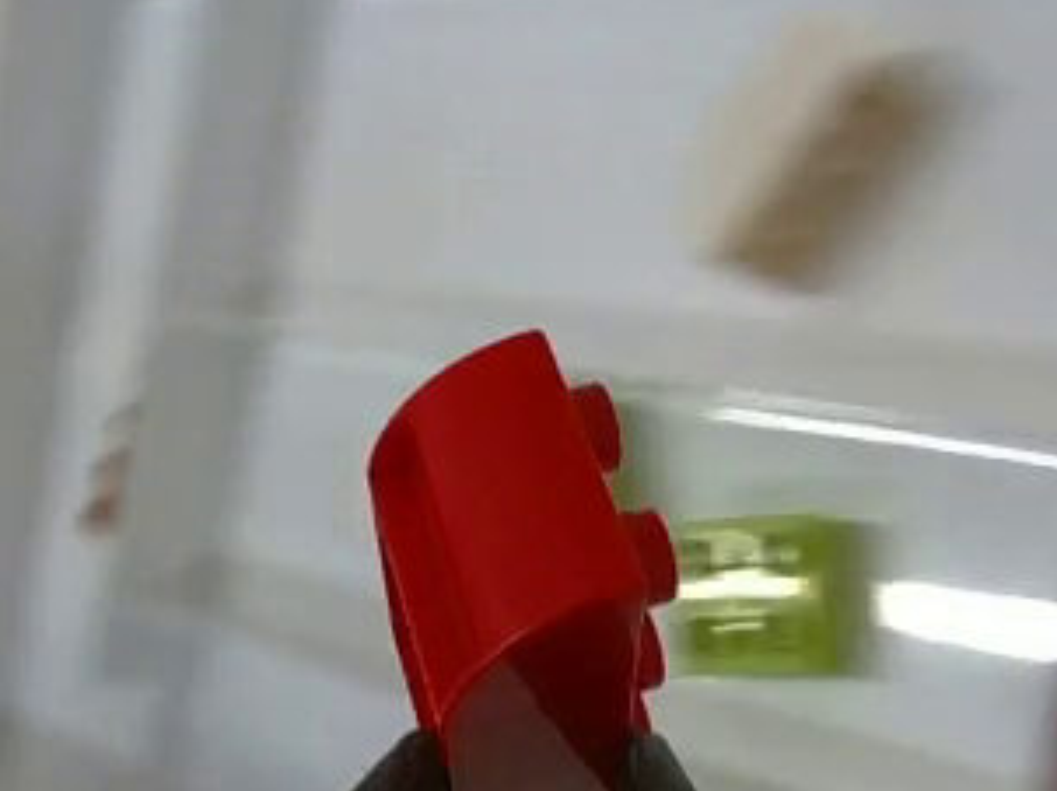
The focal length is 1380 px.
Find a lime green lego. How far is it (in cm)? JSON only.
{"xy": [771, 600], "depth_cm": 26.8}
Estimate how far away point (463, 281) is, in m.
0.35
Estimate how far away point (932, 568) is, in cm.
26.9
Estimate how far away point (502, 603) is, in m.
0.12
